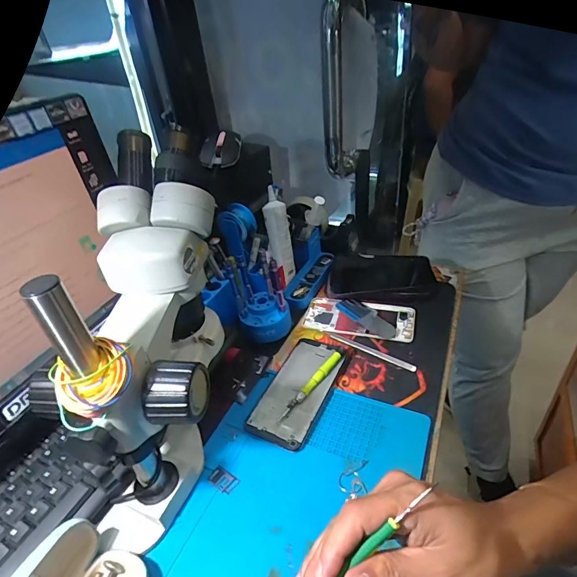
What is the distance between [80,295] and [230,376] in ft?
0.767

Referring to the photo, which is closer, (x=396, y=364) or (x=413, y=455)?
(x=413, y=455)

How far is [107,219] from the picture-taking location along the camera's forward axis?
0.381 metres

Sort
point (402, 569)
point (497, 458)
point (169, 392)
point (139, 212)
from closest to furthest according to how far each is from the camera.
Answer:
point (402, 569)
point (169, 392)
point (139, 212)
point (497, 458)

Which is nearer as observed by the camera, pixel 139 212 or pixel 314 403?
pixel 139 212

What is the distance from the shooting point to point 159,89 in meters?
0.635

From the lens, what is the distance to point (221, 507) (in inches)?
15.22

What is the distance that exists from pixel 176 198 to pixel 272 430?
0.276 metres

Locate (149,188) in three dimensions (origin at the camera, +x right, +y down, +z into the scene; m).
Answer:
(-0.142, -0.102, 0.392)

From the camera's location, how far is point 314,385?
482 mm

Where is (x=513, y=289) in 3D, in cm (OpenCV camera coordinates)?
(44.8, 0.2, 76.8)

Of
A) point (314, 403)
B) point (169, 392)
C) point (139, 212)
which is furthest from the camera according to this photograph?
point (314, 403)

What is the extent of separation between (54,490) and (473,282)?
74.2 cm

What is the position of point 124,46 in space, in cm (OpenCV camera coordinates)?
(-24.2, -35.7, 56.8)

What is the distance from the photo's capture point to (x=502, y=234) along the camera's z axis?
28.51 inches

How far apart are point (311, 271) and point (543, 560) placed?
1.581 feet

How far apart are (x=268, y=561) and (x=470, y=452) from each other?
80.2cm

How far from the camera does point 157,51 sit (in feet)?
1.942

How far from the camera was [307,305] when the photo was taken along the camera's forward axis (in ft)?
2.051

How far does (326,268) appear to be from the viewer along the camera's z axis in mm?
666

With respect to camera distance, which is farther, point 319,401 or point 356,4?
point 356,4

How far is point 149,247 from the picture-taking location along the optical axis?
36.6cm

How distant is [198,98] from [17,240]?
1.264 feet
